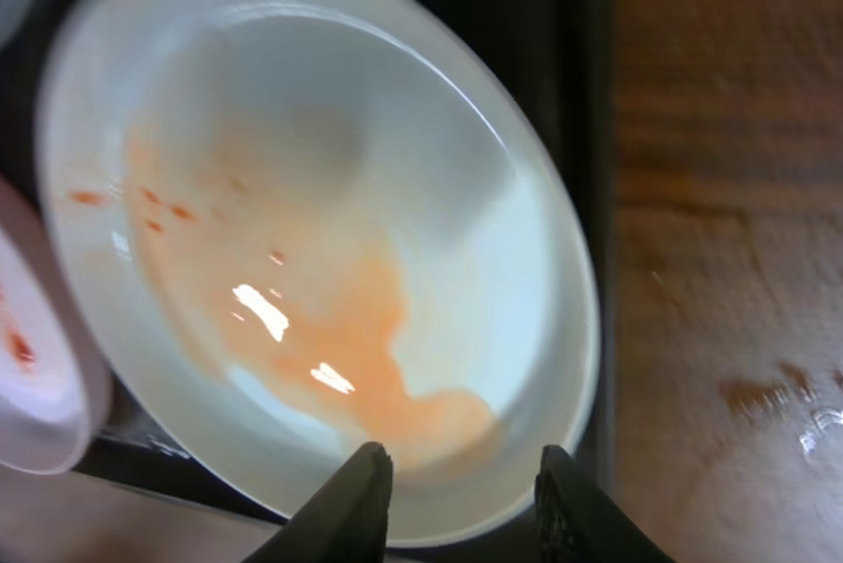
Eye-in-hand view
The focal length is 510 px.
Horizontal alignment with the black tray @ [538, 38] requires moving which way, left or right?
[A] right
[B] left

A

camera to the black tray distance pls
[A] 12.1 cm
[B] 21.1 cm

A

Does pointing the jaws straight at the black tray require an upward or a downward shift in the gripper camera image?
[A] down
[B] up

B

